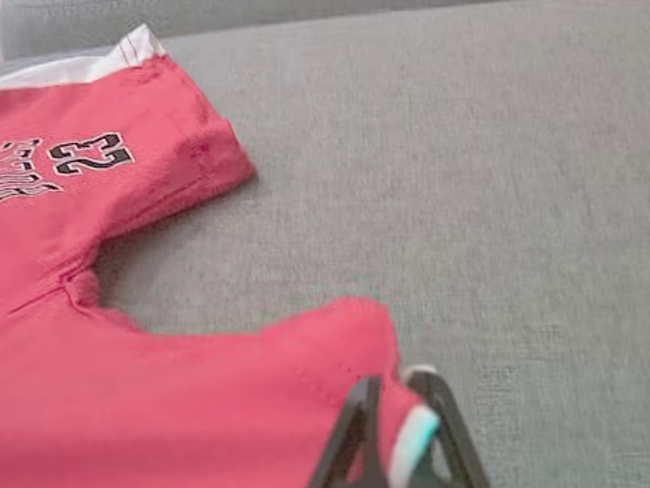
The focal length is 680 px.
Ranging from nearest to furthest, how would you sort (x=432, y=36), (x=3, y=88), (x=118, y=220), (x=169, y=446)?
(x=169, y=446), (x=118, y=220), (x=3, y=88), (x=432, y=36)

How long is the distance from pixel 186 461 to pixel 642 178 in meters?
0.20

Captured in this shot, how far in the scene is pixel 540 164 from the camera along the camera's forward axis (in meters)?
0.28

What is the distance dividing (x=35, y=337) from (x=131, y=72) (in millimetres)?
153

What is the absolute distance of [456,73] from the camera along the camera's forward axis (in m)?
0.34

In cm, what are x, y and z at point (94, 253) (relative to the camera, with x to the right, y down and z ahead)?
(-8.4, 0.4, 25.9)

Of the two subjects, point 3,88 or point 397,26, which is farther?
point 397,26

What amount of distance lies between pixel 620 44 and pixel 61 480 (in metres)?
0.31

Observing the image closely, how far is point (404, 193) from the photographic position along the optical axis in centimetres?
27.7

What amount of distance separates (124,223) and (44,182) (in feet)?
0.13

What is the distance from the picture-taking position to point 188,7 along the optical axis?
1.821ft

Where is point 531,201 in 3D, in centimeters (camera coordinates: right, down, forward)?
(8.0, -1.6, 26.2)

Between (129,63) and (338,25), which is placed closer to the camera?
(129,63)

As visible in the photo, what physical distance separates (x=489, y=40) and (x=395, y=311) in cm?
18.6

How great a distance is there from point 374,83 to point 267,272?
5.03 inches

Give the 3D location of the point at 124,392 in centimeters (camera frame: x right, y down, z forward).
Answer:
(-5.7, 4.3, 19.5)

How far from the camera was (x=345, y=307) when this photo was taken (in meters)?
0.21

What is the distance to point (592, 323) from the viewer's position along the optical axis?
0.718 feet

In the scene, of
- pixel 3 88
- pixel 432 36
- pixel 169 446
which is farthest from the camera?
pixel 432 36

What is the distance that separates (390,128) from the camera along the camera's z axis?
1.012ft

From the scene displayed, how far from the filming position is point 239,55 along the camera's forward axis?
0.39 metres

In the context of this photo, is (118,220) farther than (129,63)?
No

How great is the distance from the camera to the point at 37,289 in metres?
0.25
